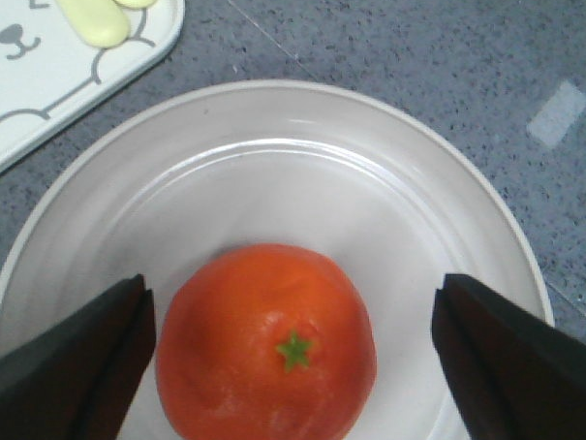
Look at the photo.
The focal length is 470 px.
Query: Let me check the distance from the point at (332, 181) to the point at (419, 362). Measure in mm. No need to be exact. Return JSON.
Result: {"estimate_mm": 82}
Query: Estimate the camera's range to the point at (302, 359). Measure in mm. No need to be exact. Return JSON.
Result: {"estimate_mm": 135}
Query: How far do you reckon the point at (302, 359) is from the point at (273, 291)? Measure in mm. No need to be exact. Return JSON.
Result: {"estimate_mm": 21}
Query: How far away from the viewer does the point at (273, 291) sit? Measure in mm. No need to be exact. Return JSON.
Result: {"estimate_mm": 141}
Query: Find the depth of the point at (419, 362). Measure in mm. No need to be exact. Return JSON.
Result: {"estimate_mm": 196}
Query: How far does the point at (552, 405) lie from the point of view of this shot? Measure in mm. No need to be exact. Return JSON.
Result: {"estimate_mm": 71}
